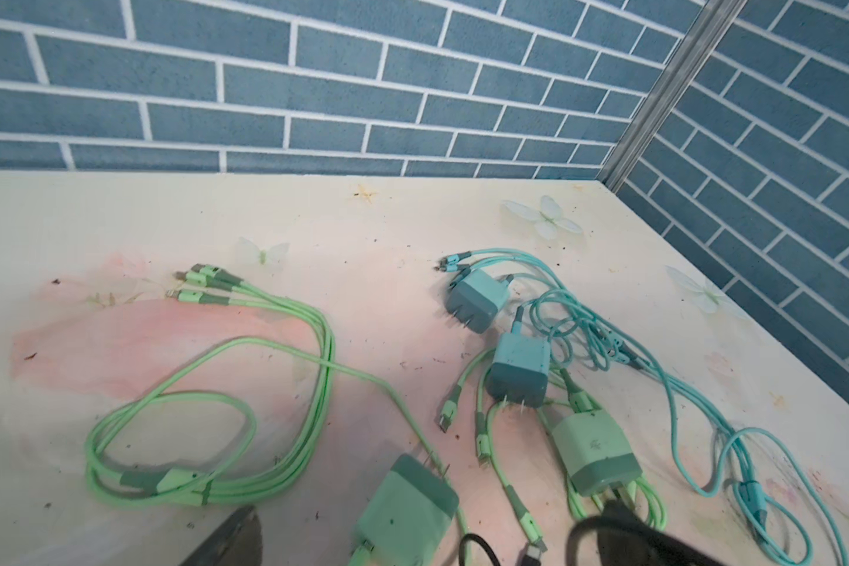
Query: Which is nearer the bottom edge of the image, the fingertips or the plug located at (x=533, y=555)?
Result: the plug located at (x=533, y=555)
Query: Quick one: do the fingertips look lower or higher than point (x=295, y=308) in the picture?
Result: lower
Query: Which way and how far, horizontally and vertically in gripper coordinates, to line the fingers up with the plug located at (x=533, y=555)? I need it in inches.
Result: right 2.6; down 5.9
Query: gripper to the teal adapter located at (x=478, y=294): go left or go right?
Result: right
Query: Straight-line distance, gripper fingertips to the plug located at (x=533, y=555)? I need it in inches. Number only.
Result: 7.3
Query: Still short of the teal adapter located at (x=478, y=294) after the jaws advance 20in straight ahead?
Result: no
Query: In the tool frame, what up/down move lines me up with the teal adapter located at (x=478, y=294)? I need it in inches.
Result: down 2.7
